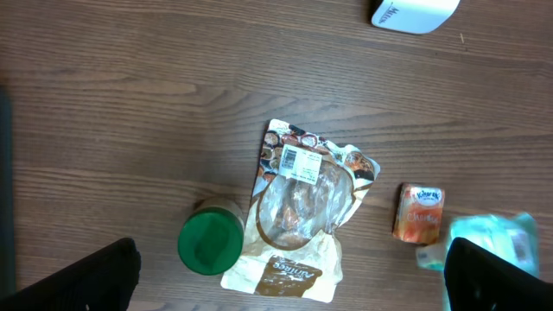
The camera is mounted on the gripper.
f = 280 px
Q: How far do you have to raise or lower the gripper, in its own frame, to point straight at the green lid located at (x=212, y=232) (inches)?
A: Down by 4.8 inches.
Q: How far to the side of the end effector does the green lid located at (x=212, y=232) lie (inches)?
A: Left by 2.6 inches.
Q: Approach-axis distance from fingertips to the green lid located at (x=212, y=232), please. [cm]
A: 14.9 centimetres.
